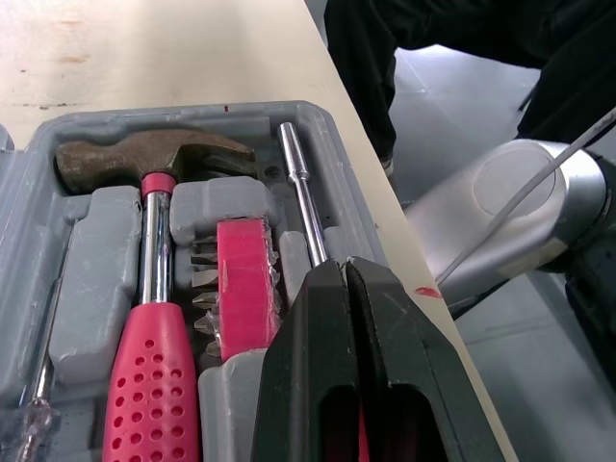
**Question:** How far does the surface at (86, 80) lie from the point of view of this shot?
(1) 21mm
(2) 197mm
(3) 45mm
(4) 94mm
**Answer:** (2) 197mm

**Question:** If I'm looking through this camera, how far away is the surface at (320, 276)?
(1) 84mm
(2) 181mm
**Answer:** (1) 84mm

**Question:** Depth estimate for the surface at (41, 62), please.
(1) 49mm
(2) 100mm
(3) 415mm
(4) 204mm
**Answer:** (4) 204mm

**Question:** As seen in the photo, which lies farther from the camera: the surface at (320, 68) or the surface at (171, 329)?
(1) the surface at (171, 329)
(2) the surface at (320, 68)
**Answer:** (2) the surface at (320, 68)

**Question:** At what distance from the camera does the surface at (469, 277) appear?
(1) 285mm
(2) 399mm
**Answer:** (1) 285mm

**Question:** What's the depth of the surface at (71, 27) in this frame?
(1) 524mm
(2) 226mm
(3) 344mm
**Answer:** (2) 226mm

